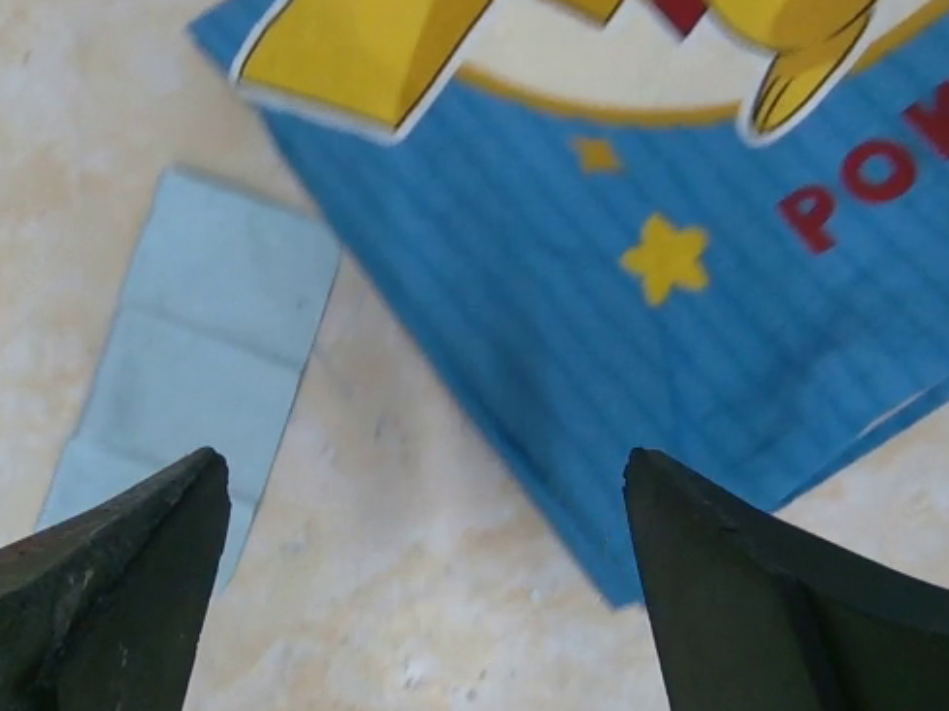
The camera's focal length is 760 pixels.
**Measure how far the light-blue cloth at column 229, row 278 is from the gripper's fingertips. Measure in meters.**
0.142

